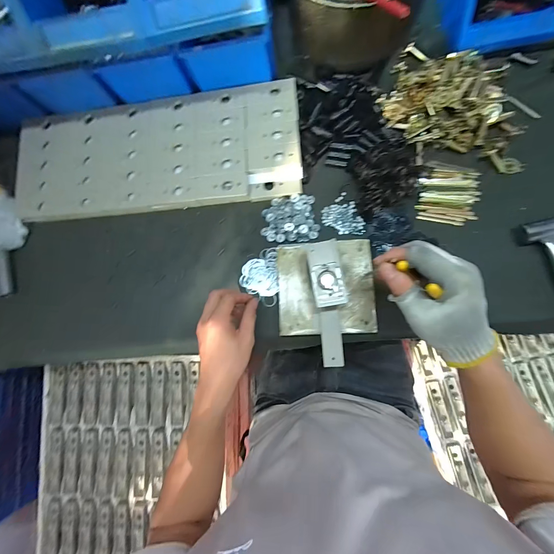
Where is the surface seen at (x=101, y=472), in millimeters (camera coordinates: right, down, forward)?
(-450, 501, 691)

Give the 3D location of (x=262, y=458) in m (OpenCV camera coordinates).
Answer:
(-0.025, 0.311, 0.463)

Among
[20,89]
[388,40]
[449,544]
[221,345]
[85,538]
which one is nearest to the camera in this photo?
[449,544]

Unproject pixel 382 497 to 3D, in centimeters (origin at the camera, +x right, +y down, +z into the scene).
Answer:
(11.3, 23.5, 28.8)

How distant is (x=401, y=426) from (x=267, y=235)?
0.41m

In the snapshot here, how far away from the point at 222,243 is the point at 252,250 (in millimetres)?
60

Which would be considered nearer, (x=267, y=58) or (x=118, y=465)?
(x=267, y=58)

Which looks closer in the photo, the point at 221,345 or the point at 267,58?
the point at 221,345

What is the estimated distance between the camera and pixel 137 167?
51.4 centimetres

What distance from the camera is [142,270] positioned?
0.51 metres

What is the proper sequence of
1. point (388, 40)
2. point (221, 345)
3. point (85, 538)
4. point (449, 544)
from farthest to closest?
point (85, 538) > point (388, 40) > point (221, 345) > point (449, 544)

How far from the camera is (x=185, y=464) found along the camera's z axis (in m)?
0.37

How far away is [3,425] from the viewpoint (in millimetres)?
774

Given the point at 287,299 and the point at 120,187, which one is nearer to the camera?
the point at 287,299

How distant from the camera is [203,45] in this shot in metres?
0.43

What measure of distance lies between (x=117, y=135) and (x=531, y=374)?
1169 millimetres

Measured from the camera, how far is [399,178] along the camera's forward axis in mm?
452

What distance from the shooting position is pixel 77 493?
2.267 ft

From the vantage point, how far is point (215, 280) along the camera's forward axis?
49.0 cm

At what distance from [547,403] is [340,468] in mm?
779

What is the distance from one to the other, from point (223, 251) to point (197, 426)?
0.921 feet

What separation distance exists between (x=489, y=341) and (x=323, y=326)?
0.659ft

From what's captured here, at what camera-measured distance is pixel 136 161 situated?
1.695 ft
